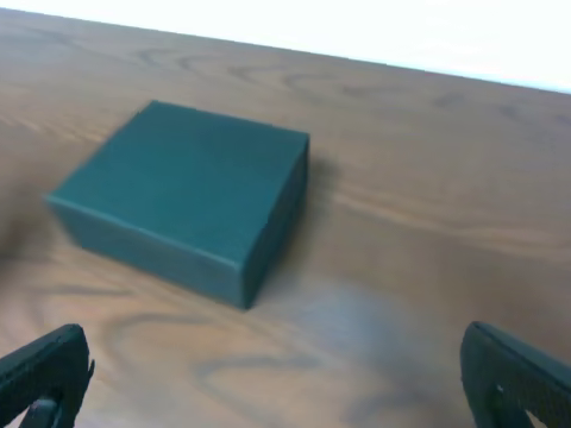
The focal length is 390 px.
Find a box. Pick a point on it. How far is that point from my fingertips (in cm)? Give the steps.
Where the fingertips would meet: at (267, 354), depth ≈ 9.5 cm
Box: at (181, 202), depth ≈ 34.6 cm
Forward = object depth − fingertip depth = 34.6 − 9.5 = 25.1 cm
Right of the fingertips ≈ -7.8 cm
Down from the fingertips ≈ -4.3 cm
Straight-line distance = √(forward² + right² + down²) = √(25.1² + (-7.8)² + (-4.3)²) = 26.6 cm
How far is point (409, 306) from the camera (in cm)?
36.8
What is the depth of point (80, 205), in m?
0.346
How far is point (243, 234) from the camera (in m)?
0.323
